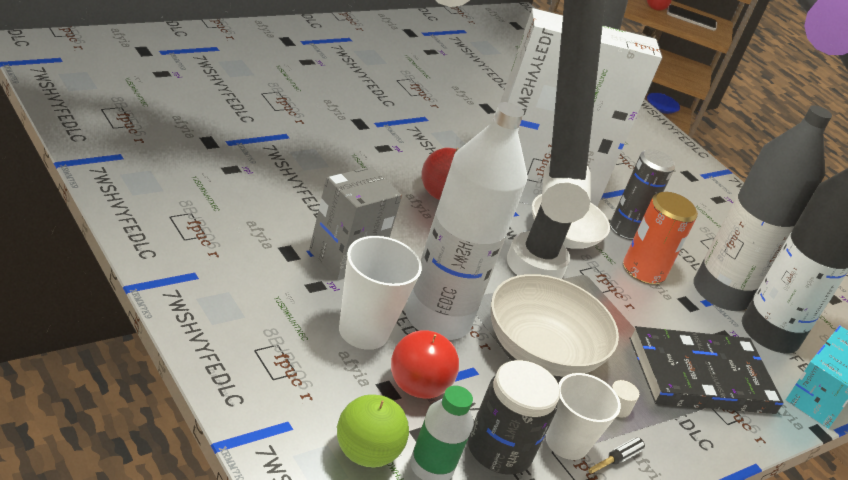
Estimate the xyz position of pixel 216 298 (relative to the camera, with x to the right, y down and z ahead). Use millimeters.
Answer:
(-249, 70, 1280)

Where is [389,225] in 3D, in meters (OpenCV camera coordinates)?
(-0.044, -0.018, 1.358)

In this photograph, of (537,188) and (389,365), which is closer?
(389,365)

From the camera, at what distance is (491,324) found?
136.9 centimetres

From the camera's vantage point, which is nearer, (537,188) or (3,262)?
(537,188)

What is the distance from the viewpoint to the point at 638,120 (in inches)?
75.43

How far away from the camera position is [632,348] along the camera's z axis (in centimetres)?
140.2

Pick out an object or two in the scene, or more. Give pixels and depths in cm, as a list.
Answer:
- screwdriver (621,454): 122.3 cm

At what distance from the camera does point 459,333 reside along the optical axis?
4.351ft

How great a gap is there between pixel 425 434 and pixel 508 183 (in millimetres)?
292

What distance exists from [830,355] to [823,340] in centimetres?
15.7

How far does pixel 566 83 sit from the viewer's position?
1.30 meters

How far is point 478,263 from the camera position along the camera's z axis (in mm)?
1253

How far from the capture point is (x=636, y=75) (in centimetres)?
147.6

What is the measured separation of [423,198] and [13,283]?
2.808 feet

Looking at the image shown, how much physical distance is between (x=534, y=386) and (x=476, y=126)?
2.326 feet

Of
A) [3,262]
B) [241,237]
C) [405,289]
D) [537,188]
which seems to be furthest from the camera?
[3,262]

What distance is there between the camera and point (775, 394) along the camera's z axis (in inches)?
53.80
